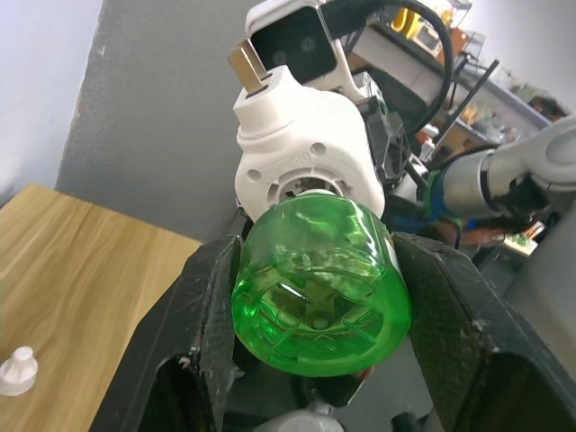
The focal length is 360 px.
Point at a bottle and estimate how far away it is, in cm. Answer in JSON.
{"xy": [319, 289], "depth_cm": 8.6}
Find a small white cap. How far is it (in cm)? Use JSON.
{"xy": [18, 371], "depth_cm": 29.4}
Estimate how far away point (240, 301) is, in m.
0.09
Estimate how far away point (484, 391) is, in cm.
6.1
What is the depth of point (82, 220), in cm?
49.2
